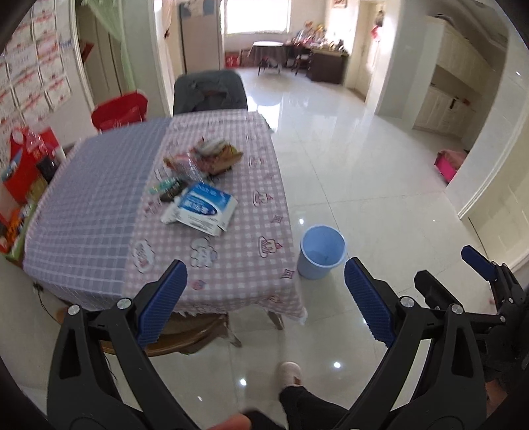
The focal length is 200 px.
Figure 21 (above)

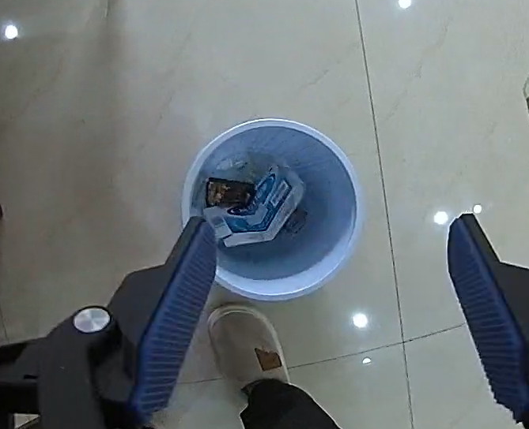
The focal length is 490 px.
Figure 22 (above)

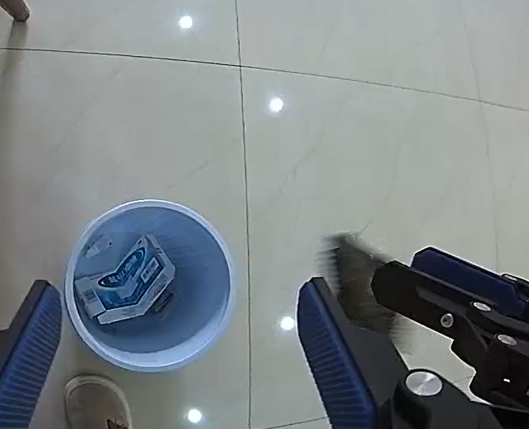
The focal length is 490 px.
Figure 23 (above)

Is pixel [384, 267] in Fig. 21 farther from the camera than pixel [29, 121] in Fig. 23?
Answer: Yes.
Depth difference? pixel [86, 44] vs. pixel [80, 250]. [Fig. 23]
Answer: ~0.280 m.
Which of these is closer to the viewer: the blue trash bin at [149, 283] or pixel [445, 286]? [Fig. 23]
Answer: Pixel [445, 286].
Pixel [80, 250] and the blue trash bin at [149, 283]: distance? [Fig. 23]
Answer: ~0.217 m.
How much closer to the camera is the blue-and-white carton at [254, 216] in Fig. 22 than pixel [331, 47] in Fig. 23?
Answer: 0.352 m.
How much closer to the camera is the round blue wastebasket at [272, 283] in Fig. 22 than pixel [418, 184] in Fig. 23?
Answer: 0.526 m.
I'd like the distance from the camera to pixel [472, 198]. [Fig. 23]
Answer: ~1.327 m.
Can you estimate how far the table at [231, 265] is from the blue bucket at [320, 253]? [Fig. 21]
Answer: ~0.827 m.
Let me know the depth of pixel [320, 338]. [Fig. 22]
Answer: ~0.940 m.
